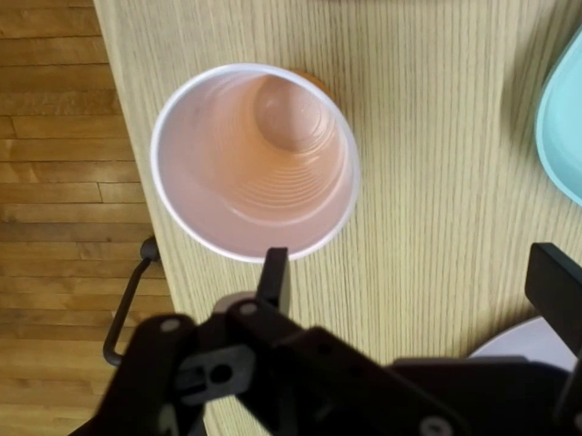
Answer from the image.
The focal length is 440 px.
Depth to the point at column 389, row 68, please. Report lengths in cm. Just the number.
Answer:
27.8
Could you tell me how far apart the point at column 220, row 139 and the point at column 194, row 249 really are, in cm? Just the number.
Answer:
13.8
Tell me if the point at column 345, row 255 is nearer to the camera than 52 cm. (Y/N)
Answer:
Y
